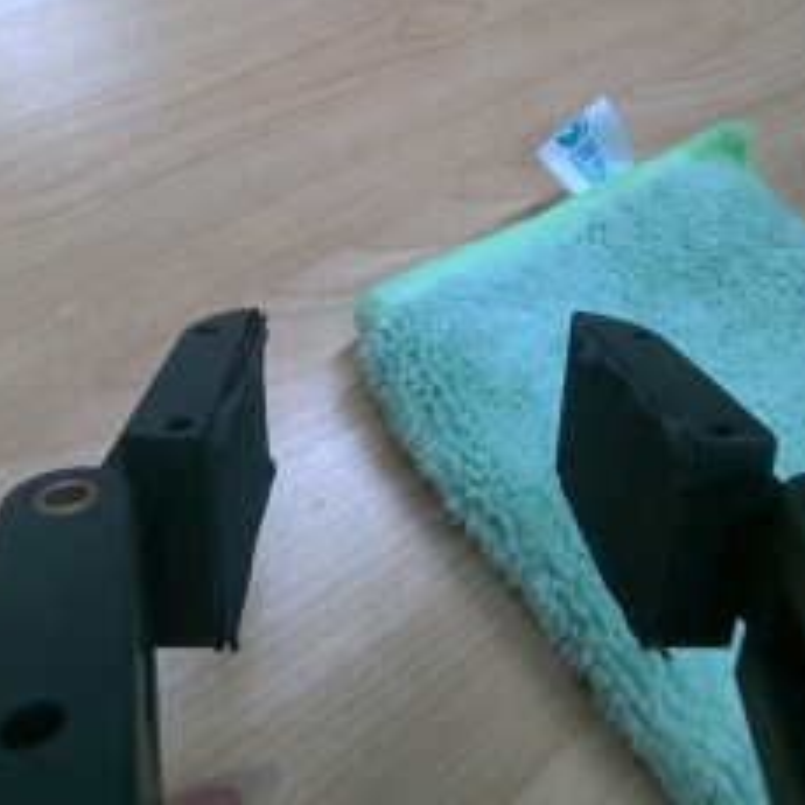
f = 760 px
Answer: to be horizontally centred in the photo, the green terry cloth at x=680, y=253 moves left.
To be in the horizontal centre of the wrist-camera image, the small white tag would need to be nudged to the left.
